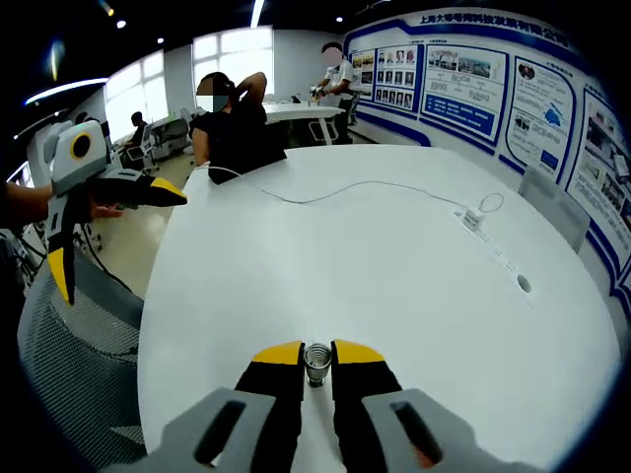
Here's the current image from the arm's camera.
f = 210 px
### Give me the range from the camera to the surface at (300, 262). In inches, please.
~10.8 inches

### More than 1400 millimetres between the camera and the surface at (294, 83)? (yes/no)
yes

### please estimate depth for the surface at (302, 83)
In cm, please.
~336.8 centimetres

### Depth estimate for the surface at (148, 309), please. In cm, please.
~20.0 centimetres

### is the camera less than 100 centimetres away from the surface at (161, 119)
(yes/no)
no

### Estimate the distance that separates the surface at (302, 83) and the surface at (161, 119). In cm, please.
~305.2 centimetres

